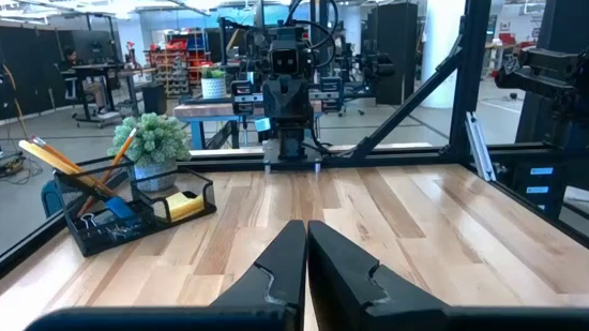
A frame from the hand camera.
**What's farther from the viewpoint: point (582,8) or point (23,53)? Answer in JSON.**
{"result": "point (23,53)"}

**Of point (434,168) and point (104,206), which one is farther from the camera? Answer in JSON.**
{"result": "point (434,168)"}

**How far is point (86,282) from where the picture was taken, in m? Answer in JSON.**
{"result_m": 0.402}

**Estimate the camera's range to point (265,235). In m, please. Answer in JSON.**
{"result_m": 0.501}

**Tell me the distance between the camera and point (90,247). In m, please. Answer in JSON.**
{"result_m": 0.456}

